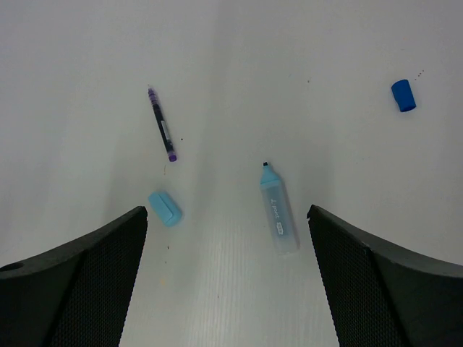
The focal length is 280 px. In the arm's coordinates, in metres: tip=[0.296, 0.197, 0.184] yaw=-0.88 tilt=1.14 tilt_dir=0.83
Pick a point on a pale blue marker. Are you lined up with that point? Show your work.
Pale blue marker: at (277, 207)
Where the gripper would land, going straight down: (273, 231)
Gap right in the picture ~ 0.006 m
Gap up in the picture ~ 0.023 m
Picture right, in the arm's axes = (cos(yaw), sin(yaw)) = (cos(-0.88), sin(-0.88)) = (0.637, -0.771)
Picture up, in the arm's axes = (-sin(yaw), cos(yaw)) = (0.771, 0.637)
Move = gap right * picture right + gap up * picture up = 0.006 * (0.637, -0.771) + 0.023 * (0.771, 0.637) = (0.022, 0.010) m
Target = tip + move = (0.296, 0.197) + (0.022, 0.010) = (0.318, 0.207) m
Distance to move = sqrt(0.022**2 + 0.010**2) = 0.024 m
Lined up (within 0.02 m)? 0.024 >= 0.02, so no
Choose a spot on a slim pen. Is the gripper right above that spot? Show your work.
Slim pen: at (153, 97)
Where the gripper would land, going straight down: (273, 231)
Gap right in the picture ~ -0.157 m
Gap up in the picture ~ 0.184 m
Picture right, in the arm's axes = (cos(yaw), sin(yaw)) = (cos(-0.88), sin(-0.88)) = (0.637, -0.771)
Picture up, in the arm's axes = (-sin(yaw), cos(yaw)) = (0.771, 0.637)
Move = gap right * picture right + gap up * picture up = -0.157 * (0.637, -0.771) + 0.184 * (0.771, 0.637) = (0.042, 0.238) m
Target = tip + move = (0.296, 0.197) + (0.042, 0.238) = (0.338, 0.435) m
Distance to move = sqrt(0.042**2 + 0.238**2) = 0.242 m
Lined up (within 0.02 m)? 0.242 >= 0.02, so no
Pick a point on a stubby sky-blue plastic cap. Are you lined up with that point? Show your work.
Stubby sky-blue plastic cap: at (163, 205)
Where the gripper would land, going straight down: (273, 231)
Gap right in the picture ~ -0.128 m
Gap up in the picture ~ 0.032 m
Picture right, in the arm's axes = (cos(yaw), sin(yaw)) = (cos(-0.88), sin(-0.88)) = (0.637, -0.771)
Picture up, in the arm's axes = (-sin(yaw), cos(yaw)) = (0.771, 0.637)
Move = gap right * picture right + gap up * picture up = -0.128 * (0.637, -0.771) + 0.032 * (0.771, 0.637) = (-0.057, 0.119) m
Target = tip + move = (0.296, 0.197) + (-0.057, 0.119) = (0.239, 0.316) m
Distance to move = sqrt((-0.057)**2 + 0.119**2) = 0.132 m
Lined up (within 0.02 m)? 0.132 >= 0.02, so no
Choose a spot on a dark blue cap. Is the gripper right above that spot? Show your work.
Dark blue cap: at (401, 88)
Where the gripper would land, going straight down: (273, 231)
Gap right in the picture ~ 0.143 m
Gap up in the picture ~ 0.143 m
Picture right, in the arm's axes = (cos(yaw), sin(yaw)) = (cos(-0.88), sin(-0.88)) = (0.637, -0.771)
Picture up, in the arm's axes = (-sin(yaw), cos(yaw)) = (0.771, 0.637)
Move = gap right * picture right + gap up * picture up = 0.143 * (0.637, -0.771) + 0.143 * (0.771, 0.637) = (0.201, -0.019) m
Target = tip + move = (0.296, 0.197) + (0.201, -0.019) = (0.497, 0.178) m
Distance to move = sqrt(0.201**2 + (-0.019)**2) = 0.202 m
Lined up (within 0.02 m)? 0.202 >= 0.02, so no
